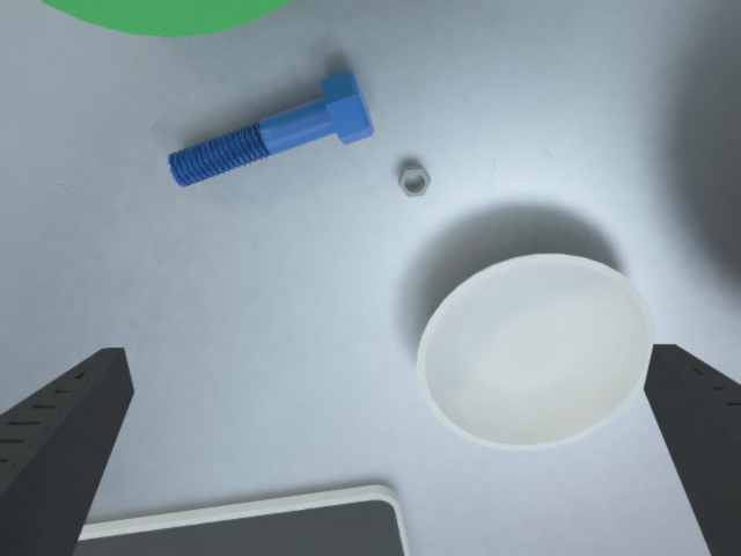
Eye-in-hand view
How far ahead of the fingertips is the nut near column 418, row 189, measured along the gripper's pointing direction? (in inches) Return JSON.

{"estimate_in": 4.1}

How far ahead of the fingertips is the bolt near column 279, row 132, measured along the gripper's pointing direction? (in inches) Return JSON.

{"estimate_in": 3.5}

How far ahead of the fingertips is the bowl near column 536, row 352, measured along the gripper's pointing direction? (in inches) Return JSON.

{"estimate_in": 4.1}

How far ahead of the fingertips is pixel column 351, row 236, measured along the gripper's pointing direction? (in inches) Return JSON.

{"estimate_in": 4.1}

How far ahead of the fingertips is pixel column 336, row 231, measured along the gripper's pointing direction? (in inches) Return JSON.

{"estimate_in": 4.1}

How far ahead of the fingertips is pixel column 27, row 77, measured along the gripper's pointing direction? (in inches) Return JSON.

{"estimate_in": 4.0}

